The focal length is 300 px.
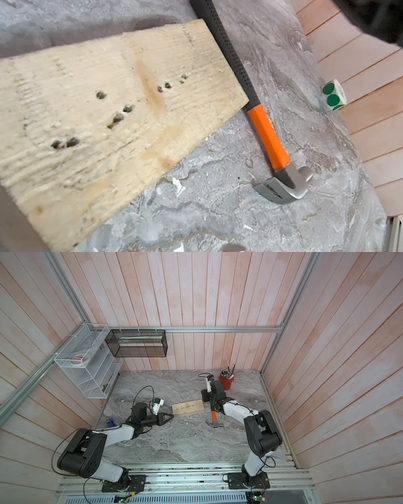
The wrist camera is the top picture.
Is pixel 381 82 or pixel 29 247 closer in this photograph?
pixel 29 247

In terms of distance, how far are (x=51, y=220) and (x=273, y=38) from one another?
439 mm

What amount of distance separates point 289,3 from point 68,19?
20.53 inches

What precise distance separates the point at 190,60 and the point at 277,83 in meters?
0.23

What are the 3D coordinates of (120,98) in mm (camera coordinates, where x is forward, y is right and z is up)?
(171, -44, 13)

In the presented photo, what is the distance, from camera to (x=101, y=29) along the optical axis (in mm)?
236

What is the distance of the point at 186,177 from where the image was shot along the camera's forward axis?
235mm

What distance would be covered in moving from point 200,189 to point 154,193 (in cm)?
4.6

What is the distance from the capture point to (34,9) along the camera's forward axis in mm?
205

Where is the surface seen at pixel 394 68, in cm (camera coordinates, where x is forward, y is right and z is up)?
(61.4, 41.5, 11.4)

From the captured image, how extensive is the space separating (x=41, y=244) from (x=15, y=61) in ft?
0.24

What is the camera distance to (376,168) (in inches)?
25.98

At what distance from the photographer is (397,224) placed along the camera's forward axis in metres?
0.62

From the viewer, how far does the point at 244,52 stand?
394 mm

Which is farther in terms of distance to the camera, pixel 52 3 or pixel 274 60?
pixel 274 60

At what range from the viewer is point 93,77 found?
0.16 m

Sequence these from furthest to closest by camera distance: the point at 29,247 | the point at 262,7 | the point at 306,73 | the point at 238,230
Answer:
1. the point at 306,73
2. the point at 262,7
3. the point at 238,230
4. the point at 29,247

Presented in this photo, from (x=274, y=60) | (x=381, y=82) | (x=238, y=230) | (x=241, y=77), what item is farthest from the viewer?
(x=381, y=82)

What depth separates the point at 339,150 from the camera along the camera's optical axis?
1.689ft

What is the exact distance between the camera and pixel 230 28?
1.278 feet

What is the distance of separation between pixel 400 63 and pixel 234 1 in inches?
16.29

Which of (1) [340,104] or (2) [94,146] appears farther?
(1) [340,104]

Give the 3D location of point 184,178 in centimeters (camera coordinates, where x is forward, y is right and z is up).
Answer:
(23.3, -1.3, -3.9)
